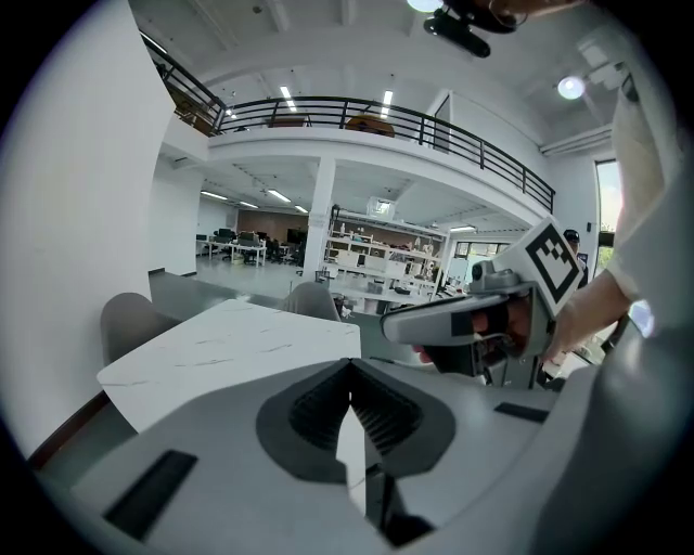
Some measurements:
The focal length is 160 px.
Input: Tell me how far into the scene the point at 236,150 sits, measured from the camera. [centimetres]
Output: 207.5 centimetres
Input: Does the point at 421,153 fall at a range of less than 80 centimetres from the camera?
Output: no
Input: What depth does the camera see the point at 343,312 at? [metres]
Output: 2.502 metres
